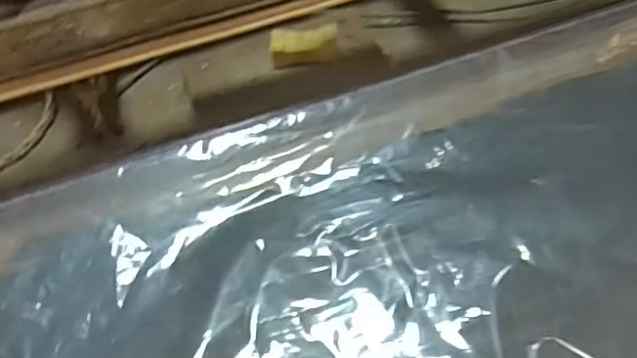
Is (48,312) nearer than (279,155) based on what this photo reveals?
Yes

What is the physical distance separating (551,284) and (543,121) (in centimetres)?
12.0

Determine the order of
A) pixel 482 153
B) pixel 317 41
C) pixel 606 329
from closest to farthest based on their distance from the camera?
pixel 606 329 < pixel 482 153 < pixel 317 41

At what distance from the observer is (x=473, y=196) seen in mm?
365

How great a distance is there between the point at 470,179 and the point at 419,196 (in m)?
0.04

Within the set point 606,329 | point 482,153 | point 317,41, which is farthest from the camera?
point 317,41

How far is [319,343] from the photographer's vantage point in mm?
321

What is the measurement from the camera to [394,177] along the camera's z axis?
37.9 cm

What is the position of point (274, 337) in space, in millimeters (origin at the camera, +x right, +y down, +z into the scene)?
(-25, 89, 323)

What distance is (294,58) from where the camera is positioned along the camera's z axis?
42.7 cm

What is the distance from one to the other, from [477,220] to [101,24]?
0.25 metres

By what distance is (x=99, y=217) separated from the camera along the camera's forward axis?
0.37 metres

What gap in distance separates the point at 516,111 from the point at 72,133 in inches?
12.99

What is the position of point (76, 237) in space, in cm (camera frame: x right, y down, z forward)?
(-15.4, 3.7, 36.6)

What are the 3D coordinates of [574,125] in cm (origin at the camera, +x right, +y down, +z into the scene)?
(17.2, -3.6, 38.6)

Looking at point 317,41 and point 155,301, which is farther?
point 317,41

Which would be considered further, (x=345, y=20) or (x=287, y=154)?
(x=345, y=20)

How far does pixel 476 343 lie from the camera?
312 mm

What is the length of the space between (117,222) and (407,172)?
191mm

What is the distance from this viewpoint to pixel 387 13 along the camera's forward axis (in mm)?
475

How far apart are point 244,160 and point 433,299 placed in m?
0.15

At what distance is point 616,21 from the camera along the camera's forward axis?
428 mm

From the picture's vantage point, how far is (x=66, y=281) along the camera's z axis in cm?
35.1
